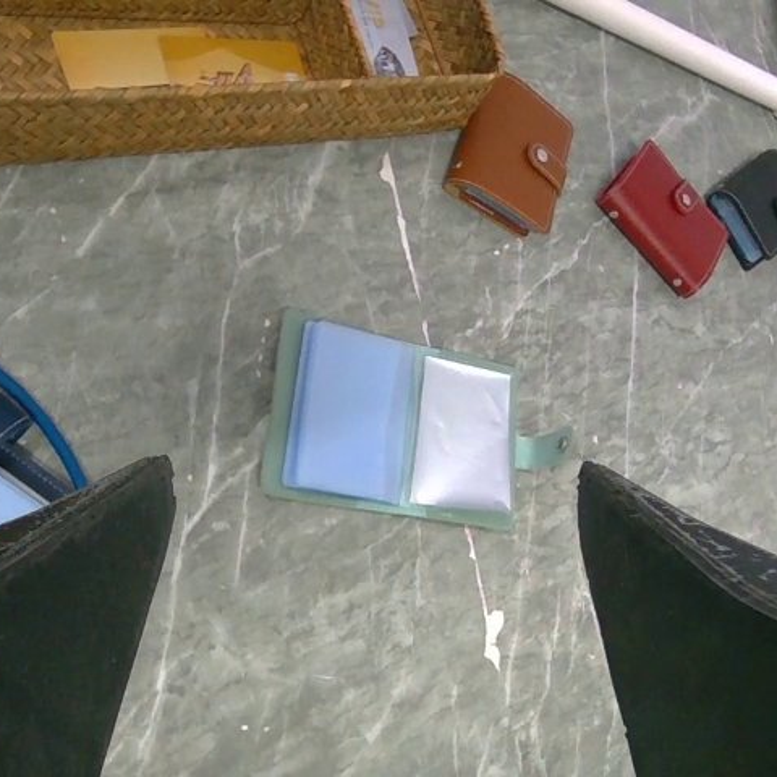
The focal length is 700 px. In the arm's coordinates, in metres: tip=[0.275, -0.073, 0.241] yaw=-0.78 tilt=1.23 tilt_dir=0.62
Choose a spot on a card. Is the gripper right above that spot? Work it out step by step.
Card: pixel (204, 60)
Spot straight below the gripper: (184, 549)
Offset right in the picture ≈ -0.020 m (as if seen from straight overhead; perspective puts the point's pixel right of the landing spot)
Offset up in the picture ≈ 0.277 m
Picture right, in the arm's axes = (cos(yaw), sin(yaw)) = (cos(-0.78), sin(-0.78)) = (0.711, -0.703)
Picture up, in the arm's axes = (-sin(yaw), cos(yaw)) = (0.703, 0.711)
Move = offset right × picture right + offset up × picture up = -0.020 × (0.711, -0.703) + 0.277 × (0.703, 0.711) = (0.181, 0.211) m
Target = tip + move = (0.275, -0.073) + (0.181, 0.211) = (0.456, 0.138) m
Distance to move = √(0.181² + 0.211²) = 0.278 m
Lined up (within 0.02 m)? 0.278 ≥ 0.02, so no
